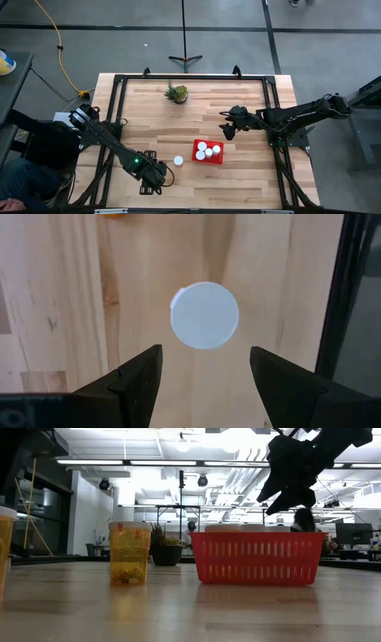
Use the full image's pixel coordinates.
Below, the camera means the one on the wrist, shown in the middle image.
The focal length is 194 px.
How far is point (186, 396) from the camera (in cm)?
21.1
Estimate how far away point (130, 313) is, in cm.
18.6
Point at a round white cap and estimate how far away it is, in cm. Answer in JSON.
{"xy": [205, 316], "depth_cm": 12.5}
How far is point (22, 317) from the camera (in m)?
0.179
